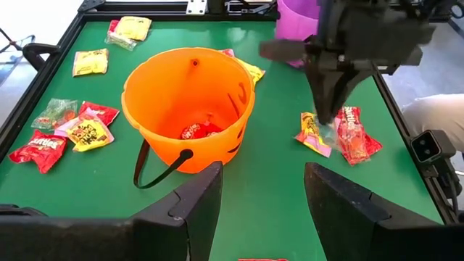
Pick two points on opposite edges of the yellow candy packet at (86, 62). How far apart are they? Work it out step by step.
Actual size: about 7.7 cm
Edge pixels: (73, 64), (107, 60)
Size in the image = sqrt((107 - 73)^2 + (64 - 60)^2) = 34 px
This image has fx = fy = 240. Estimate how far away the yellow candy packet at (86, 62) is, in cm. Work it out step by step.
Distance from the camera = focal length * actual size / size in the image = 240 * 7.7 / 34 = 54.4 cm
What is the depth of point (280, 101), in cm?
48.2
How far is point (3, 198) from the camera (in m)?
0.364
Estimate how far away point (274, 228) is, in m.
0.344
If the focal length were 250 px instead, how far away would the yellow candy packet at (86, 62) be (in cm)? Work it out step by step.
Distance from the camera = focal length * actual size / size in the image = 250 * 7.7 / 34 = 56.6 cm
